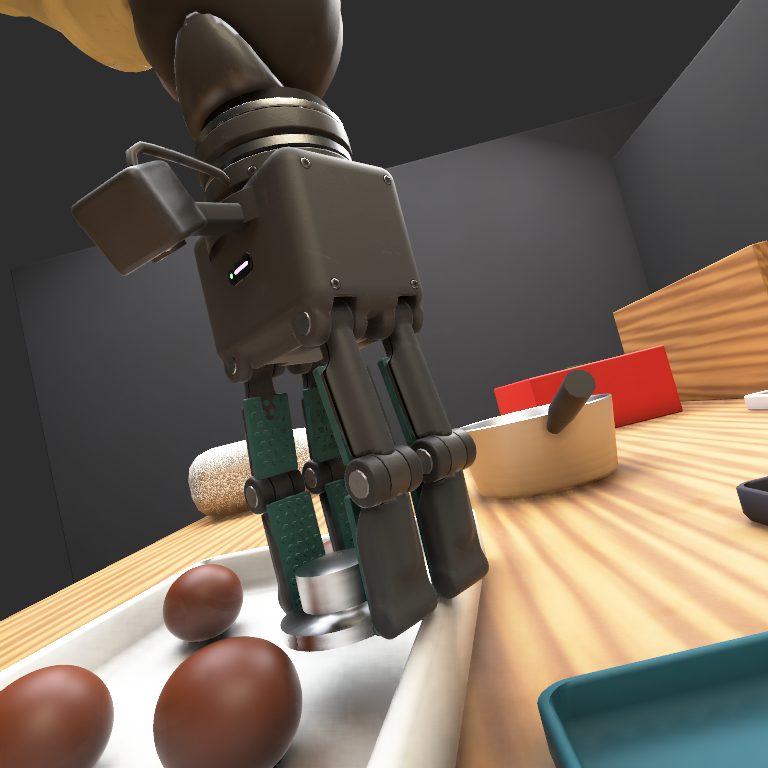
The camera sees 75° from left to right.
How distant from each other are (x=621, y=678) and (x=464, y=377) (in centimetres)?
177.4

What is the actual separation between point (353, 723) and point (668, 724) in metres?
0.094

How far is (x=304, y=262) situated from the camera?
16.0 cm

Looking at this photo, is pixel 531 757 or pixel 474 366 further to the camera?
pixel 474 366

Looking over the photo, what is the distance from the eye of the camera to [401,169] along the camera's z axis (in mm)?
1955

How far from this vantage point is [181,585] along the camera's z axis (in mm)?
270

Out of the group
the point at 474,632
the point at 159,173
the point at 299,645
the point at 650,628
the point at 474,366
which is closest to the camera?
the point at 159,173

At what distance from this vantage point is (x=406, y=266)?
18.8cm

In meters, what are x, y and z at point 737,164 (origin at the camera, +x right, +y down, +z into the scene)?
(0.929, -0.577, 1.310)

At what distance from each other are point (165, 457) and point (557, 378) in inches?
63.80

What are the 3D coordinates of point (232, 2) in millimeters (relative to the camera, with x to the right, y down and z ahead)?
(-54, -135, 177)

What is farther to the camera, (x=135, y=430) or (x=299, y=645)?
(x=135, y=430)

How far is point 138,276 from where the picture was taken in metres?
1.977

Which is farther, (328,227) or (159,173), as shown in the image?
(328,227)

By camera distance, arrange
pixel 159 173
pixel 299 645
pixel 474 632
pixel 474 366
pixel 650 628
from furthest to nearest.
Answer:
1. pixel 474 366
2. pixel 474 632
3. pixel 650 628
4. pixel 299 645
5. pixel 159 173

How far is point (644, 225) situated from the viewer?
5.929ft

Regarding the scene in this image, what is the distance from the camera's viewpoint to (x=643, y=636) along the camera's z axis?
0.188 metres

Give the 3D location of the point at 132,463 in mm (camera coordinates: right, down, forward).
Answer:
(-975, 308, 1932)

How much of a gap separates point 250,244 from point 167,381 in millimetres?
1938

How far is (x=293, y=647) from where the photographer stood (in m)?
0.168

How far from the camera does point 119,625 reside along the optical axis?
28.4 cm

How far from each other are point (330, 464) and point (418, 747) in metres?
0.128

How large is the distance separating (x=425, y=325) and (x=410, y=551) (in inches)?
70.20
